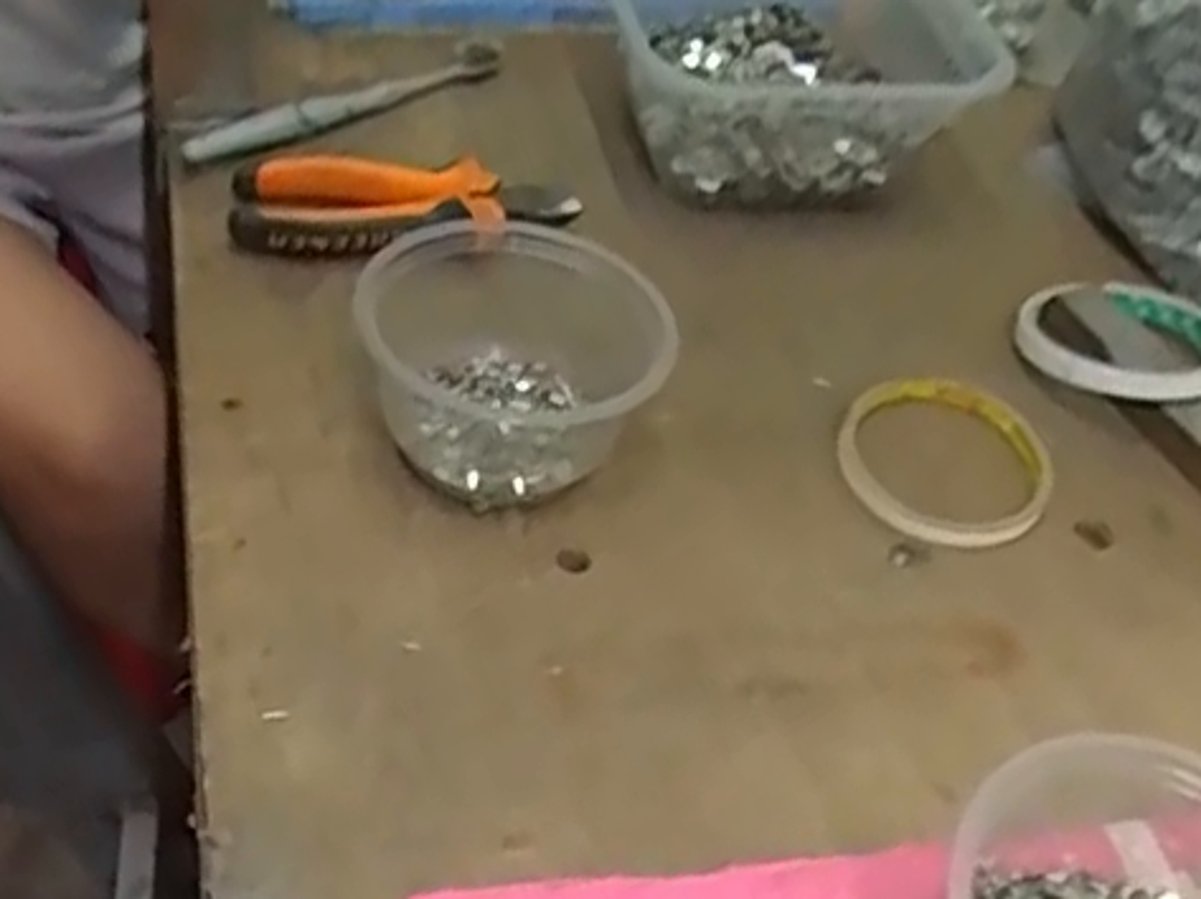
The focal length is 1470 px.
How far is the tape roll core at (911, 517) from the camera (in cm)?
58.7
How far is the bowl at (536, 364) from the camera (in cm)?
56.7
